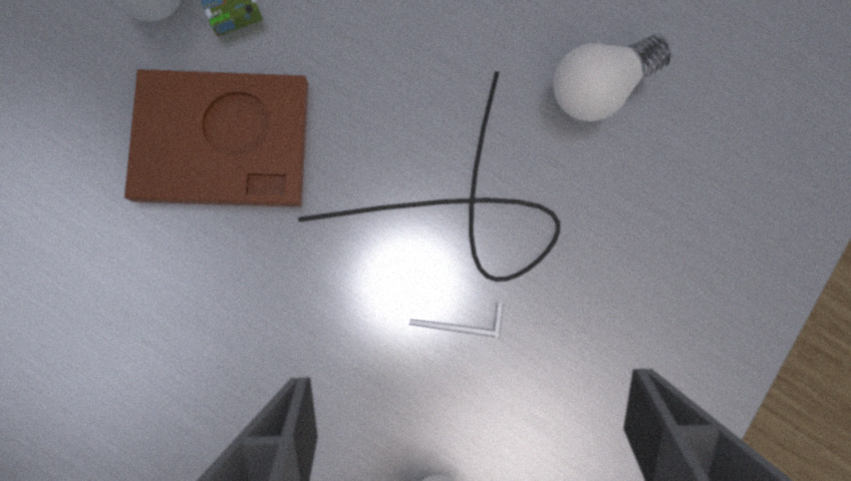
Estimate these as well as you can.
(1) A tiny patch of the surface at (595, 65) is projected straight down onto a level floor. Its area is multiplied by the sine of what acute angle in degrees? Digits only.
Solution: 78
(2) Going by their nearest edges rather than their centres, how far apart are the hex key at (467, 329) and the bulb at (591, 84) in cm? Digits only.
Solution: 14.0
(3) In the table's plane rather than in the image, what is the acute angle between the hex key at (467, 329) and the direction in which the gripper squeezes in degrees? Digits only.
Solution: 9
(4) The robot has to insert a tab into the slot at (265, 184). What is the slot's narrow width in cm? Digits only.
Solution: 1.5
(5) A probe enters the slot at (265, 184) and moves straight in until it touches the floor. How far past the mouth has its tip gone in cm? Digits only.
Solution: 0.6
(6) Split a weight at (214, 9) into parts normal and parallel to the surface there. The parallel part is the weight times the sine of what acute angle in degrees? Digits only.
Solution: 0
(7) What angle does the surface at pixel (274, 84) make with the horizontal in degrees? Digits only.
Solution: 0
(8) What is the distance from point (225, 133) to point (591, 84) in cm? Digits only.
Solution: 25.4
